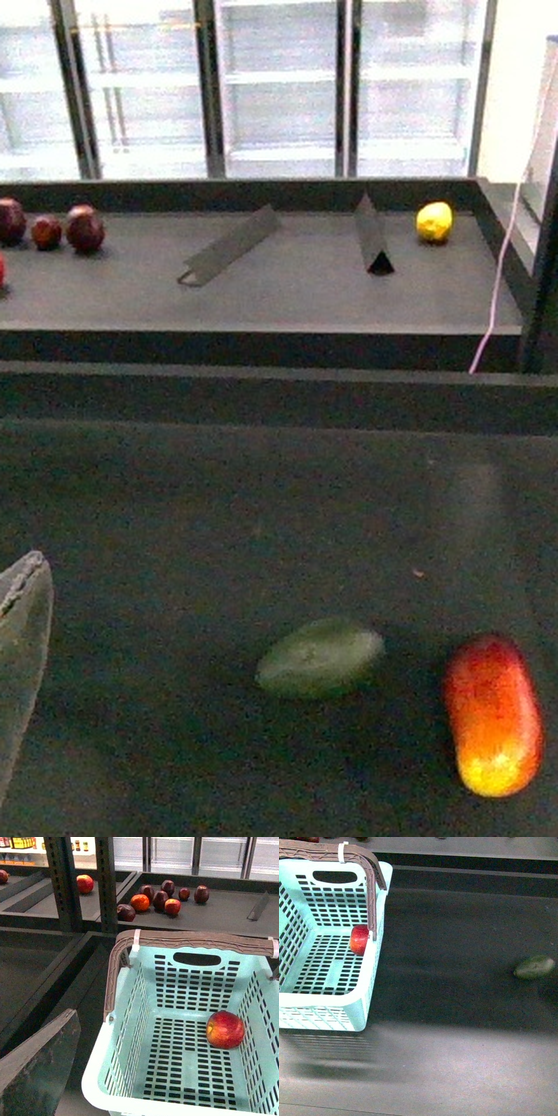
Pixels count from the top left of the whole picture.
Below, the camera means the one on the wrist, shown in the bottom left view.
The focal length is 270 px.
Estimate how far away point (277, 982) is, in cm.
47.2
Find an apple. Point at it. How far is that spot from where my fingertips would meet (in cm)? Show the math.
Where the fingertips would meet: at (185, 1017), depth ≈ 10.2 cm
Apple: at (224, 1029), depth ≈ 54.9 cm
Forward = object depth - fingertip depth = 54.9 - 10.2 = 44.7 cm
Right of the fingertips ≈ 11.9 cm
Down from the fingertips ≈ 11.9 cm
Total distance = √(forward² + right² + down²) = √(44.7² + 11.9² + 11.9²) = 47.8 cm
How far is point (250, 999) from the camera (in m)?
0.562
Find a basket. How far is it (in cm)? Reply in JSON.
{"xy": [149, 1011], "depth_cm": 65.8}
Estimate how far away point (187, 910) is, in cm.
129.9
